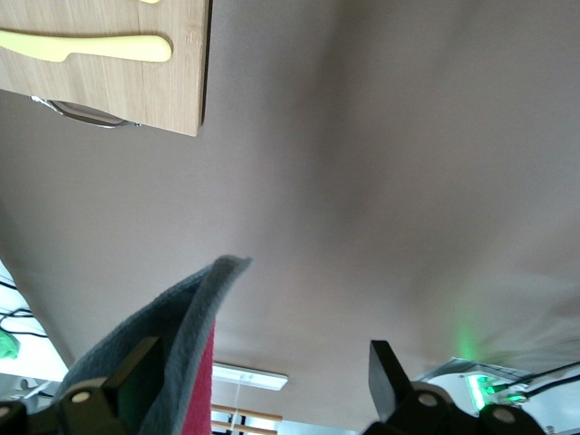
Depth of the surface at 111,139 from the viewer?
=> around 15.8 inches
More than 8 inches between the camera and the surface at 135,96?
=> yep
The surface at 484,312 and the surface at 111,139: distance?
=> around 25.1 inches
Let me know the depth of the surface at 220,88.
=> around 13.6 inches
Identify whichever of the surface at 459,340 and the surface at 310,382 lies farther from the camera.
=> the surface at 310,382
